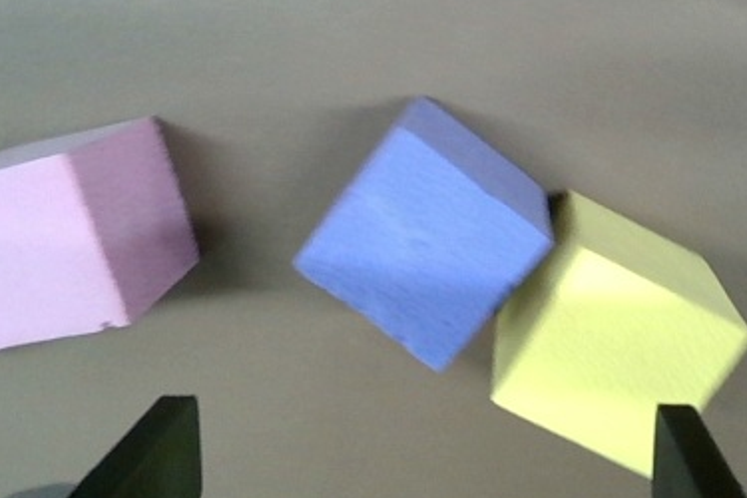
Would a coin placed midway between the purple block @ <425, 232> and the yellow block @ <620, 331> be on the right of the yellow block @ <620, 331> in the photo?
no
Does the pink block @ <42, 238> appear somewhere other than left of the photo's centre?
no
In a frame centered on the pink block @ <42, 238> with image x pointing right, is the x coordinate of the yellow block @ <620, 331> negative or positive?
positive
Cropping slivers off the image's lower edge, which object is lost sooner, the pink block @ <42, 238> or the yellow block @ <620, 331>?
the yellow block
